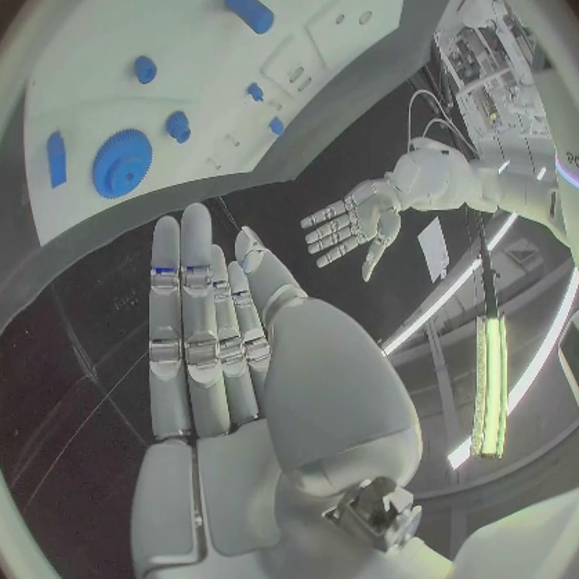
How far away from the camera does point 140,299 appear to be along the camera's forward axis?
1.926 ft

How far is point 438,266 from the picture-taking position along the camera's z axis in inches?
43.10

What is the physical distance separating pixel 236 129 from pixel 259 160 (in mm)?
167

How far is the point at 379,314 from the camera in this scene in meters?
1.160

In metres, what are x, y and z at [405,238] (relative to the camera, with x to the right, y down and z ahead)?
(0.762, -0.281, 1.072)

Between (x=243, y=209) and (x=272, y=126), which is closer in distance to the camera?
(x=272, y=126)

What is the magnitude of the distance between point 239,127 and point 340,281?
0.972 m

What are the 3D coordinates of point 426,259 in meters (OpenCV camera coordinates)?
(0.953, -0.185, 1.087)

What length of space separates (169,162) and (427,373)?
10.246ft

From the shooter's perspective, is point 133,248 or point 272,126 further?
point 133,248

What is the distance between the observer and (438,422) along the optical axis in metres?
1.802

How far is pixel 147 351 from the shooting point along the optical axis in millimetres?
564

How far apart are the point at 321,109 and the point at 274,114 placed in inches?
6.64

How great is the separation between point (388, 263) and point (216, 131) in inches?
45.71

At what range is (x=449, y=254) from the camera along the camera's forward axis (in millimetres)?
1101

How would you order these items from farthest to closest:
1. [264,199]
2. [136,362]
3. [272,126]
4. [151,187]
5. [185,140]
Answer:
[264,199]
[136,362]
[272,126]
[151,187]
[185,140]

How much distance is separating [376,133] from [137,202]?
853mm

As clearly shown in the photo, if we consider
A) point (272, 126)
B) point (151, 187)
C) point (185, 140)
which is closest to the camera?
point (185, 140)

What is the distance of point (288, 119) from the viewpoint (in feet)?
1.033

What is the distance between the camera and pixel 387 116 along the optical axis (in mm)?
615

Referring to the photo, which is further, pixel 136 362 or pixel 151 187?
pixel 136 362

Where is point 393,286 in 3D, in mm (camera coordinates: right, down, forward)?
(692, -23, 1128)

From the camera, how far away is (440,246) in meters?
1.082
